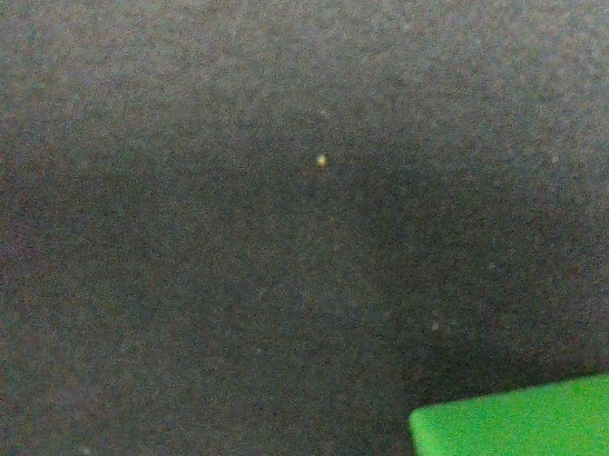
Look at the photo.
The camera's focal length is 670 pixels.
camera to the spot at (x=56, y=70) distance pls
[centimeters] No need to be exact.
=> about 10 centimeters
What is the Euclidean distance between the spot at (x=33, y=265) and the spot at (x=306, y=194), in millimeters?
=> about 42 millimeters
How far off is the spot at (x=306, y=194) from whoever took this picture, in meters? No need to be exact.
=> about 0.10 meters
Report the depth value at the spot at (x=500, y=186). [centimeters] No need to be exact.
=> about 10 centimeters
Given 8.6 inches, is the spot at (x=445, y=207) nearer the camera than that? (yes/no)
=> yes
